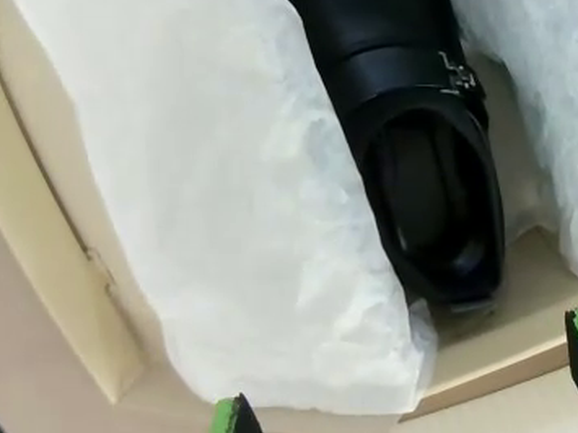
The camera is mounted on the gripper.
distance camera to pixel 350,17	23 centimetres.
viewer distance to pixel 93,254	39 centimetres.
Euclidean distance pixel 350,17 to pixel 559,176	11 centimetres.
pixel 456,425 depth estimate	36 centimetres.
pixel 96,253 distance from lens	39 centimetres.
